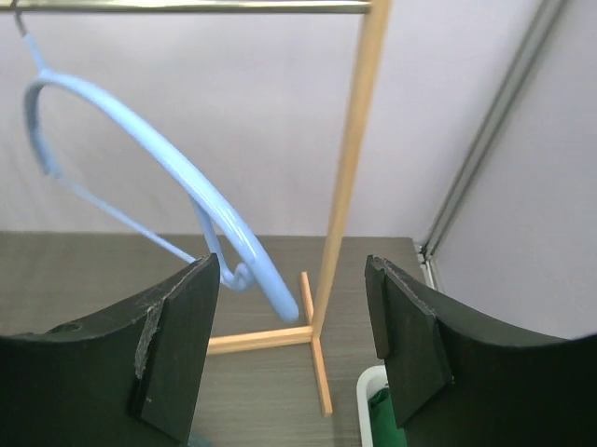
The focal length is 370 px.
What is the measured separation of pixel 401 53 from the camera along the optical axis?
54.5 cm

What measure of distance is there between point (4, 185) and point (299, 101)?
1.988 ft

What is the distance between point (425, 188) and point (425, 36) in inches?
12.03

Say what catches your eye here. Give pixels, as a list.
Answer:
- blue hanger [237,246]

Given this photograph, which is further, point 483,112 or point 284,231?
point 284,231

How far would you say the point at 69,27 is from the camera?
0.51m

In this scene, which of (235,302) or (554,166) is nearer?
(554,166)

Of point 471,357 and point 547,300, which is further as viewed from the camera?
point 547,300

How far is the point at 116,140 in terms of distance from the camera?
25.31 inches

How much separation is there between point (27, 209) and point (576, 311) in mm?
982

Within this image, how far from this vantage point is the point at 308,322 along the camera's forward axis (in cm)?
68.8

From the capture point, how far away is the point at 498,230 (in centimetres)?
61.2

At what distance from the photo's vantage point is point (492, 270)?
0.63 m

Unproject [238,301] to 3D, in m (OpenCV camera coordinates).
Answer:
(-0.121, 0.154, 0.719)

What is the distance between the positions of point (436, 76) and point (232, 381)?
23.56 inches

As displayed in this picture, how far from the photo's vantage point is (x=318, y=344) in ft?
2.10

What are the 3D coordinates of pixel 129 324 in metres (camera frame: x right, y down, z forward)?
(-0.036, 0.021, 0.076)

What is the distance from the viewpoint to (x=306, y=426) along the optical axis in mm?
574
